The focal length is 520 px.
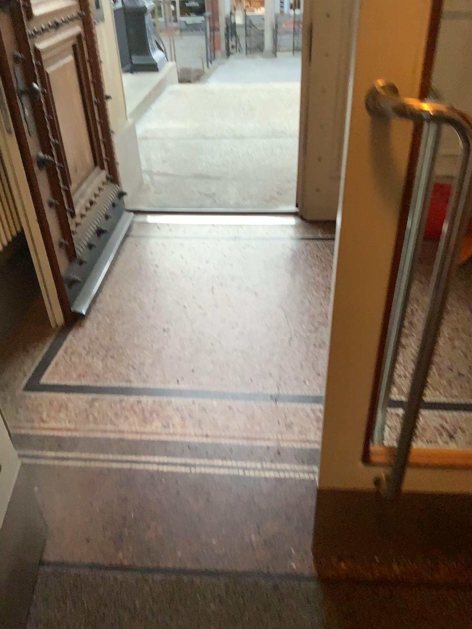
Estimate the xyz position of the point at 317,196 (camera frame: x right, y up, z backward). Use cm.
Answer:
(52, 70, -330)

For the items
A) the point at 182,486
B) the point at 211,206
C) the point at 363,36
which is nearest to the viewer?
the point at 363,36

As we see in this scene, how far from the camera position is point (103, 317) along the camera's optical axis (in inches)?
98.2

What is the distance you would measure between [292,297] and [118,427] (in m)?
1.09

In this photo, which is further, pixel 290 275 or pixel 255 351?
pixel 290 275

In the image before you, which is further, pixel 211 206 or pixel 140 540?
pixel 211 206

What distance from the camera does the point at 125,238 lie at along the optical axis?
320 centimetres

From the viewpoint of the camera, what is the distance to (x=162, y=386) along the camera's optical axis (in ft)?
6.88

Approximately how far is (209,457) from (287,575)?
483 millimetres

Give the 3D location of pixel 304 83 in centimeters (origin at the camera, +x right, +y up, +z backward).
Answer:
(41, 133, -309)

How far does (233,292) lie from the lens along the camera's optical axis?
2.64 meters

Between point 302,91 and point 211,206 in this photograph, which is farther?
point 211,206

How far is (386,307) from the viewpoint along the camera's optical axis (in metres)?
1.04

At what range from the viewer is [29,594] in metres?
1.41

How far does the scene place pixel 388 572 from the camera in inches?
56.9

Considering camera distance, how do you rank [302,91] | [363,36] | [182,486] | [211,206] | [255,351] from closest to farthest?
1. [363,36]
2. [182,486]
3. [255,351]
4. [302,91]
5. [211,206]

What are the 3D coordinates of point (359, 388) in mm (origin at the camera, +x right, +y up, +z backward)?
(270, -176, -1141)

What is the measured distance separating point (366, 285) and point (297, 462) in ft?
3.15

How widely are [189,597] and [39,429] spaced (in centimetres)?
85

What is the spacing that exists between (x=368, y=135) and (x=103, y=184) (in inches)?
94.4

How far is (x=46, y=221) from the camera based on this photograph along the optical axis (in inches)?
90.7

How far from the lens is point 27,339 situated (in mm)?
2367

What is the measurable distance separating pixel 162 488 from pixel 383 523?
69cm
